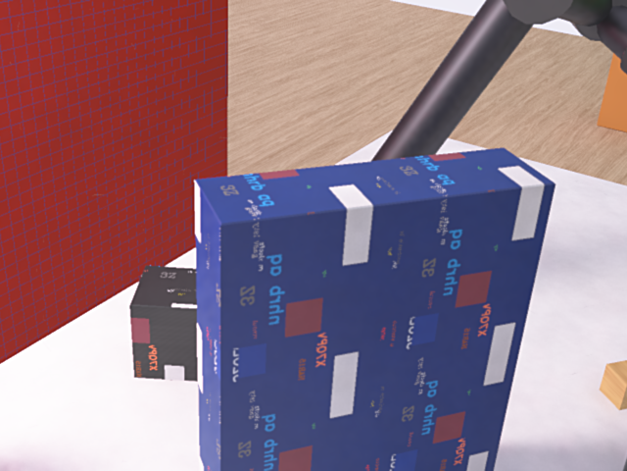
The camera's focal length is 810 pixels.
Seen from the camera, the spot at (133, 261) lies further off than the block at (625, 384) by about 67.3 centimeters.
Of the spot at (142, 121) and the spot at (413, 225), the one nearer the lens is the spot at (413, 225).
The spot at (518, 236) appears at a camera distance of 47.7 centimeters.
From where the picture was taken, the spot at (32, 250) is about 114.6 centimeters away.
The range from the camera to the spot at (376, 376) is 49.0 centimeters.
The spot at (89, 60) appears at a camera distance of 112.9 centimeters.
